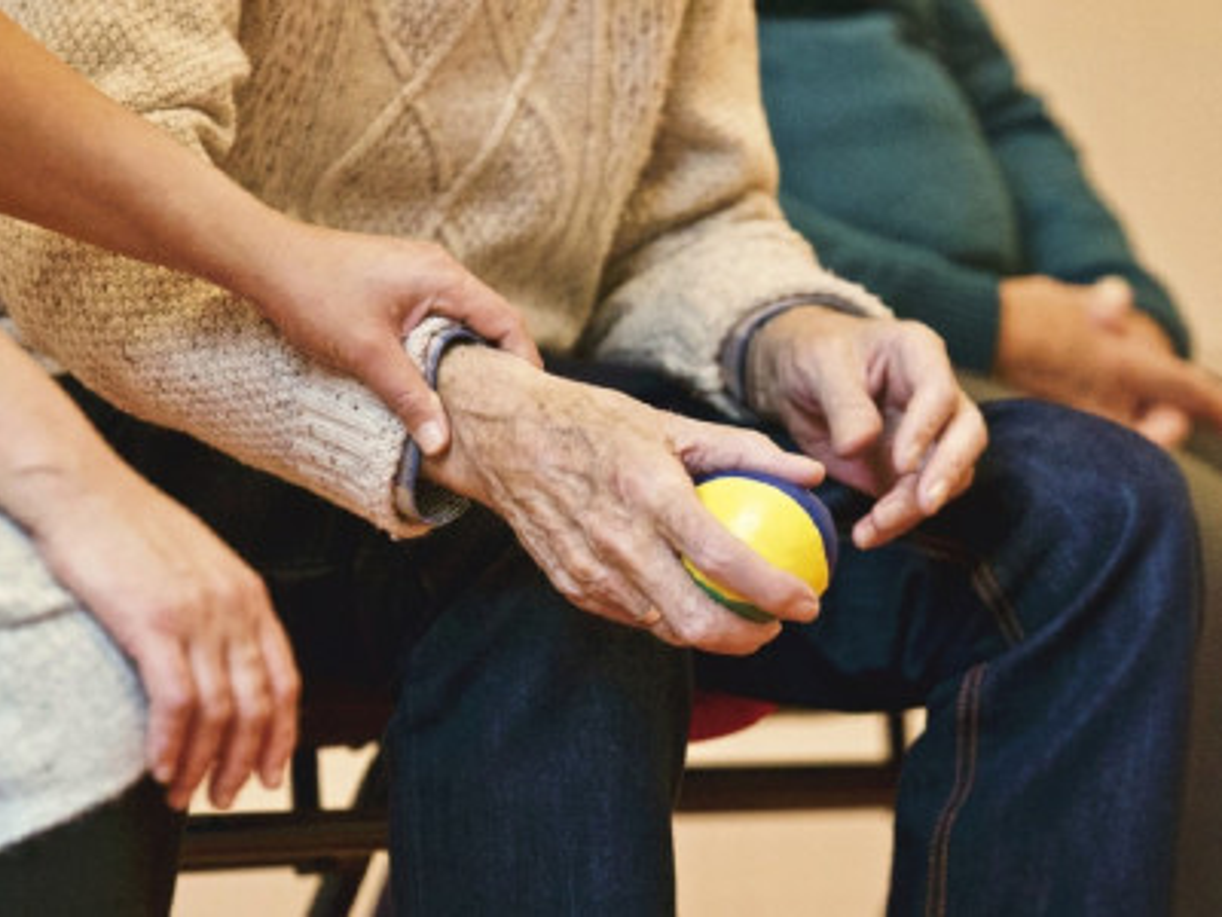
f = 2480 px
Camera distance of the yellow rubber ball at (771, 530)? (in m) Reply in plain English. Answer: The yellow rubber ball at (771, 530) appears at a camera distance of 0.949m.
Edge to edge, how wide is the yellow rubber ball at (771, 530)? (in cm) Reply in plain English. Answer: From the image, the width of the yellow rubber ball at (771, 530) is estimated at 6.2cm.
